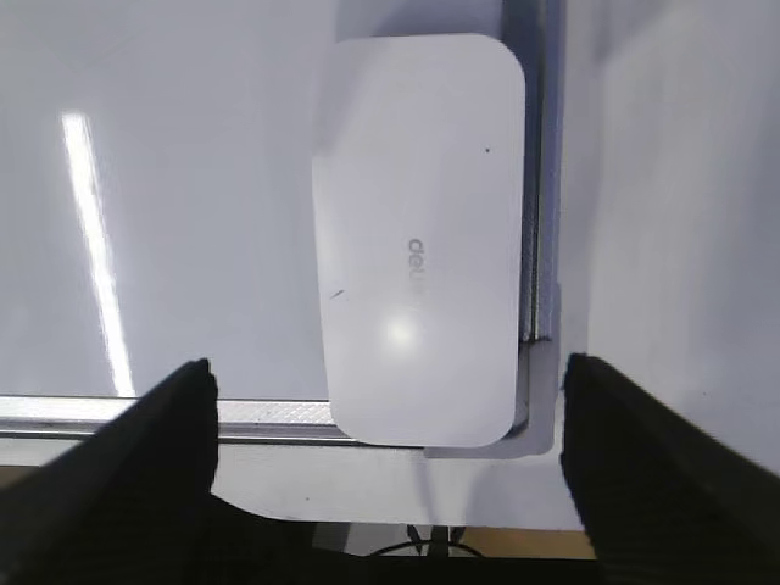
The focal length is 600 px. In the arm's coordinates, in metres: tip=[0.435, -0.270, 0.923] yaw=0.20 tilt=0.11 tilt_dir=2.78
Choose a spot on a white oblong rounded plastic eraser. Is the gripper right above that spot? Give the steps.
White oblong rounded plastic eraser: at (421, 238)
Going straight down, the gripper lands at: (402, 276)
Gap right in the picture ≈ 0.006 m
Gap up in the picture ≈ 0.012 m
Picture right, in the arm's axes = (cos(yaw), sin(yaw)) = (cos(0.20), sin(0.20)) = (0.980, 0.199)
Picture up, in the arm's axes = (-sin(yaw), cos(yaw)) = (-0.199, 0.980)
Move = gap right × picture right + gap up × picture up = 0.006 × (0.980, 0.199) + 0.012 × (-0.199, 0.980) = (0.003, 0.013) m
New position = tip + move = (0.435, -0.270) + (0.003, 0.013) = (0.438, -0.257) m
Length of the move = √(0.003² + 0.013²) = 0.013 m
Lined up (within 0.02 m)? 0.013 < 0.02, so yes
